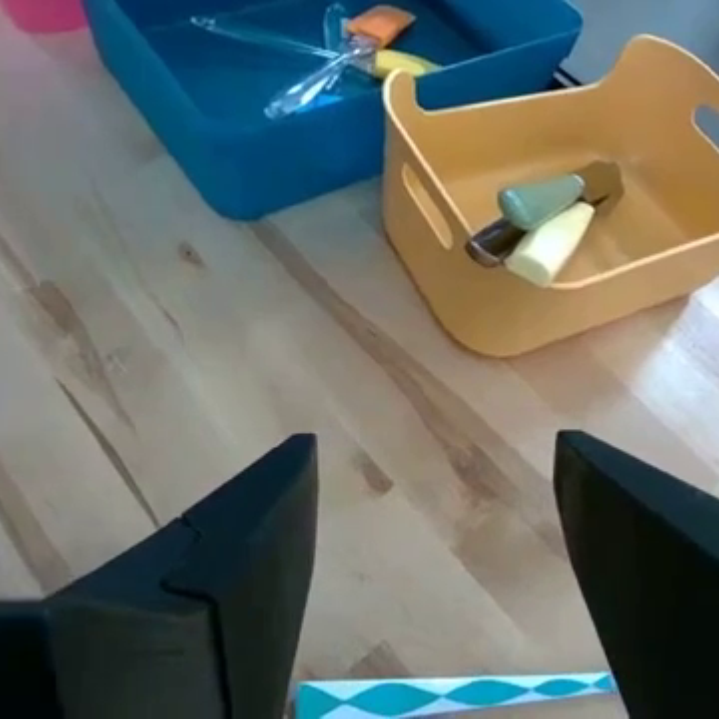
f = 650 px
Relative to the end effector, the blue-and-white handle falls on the right.
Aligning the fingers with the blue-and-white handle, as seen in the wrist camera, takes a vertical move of 0.148 m down.
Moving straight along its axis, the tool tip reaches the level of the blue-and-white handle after 0.088 m.
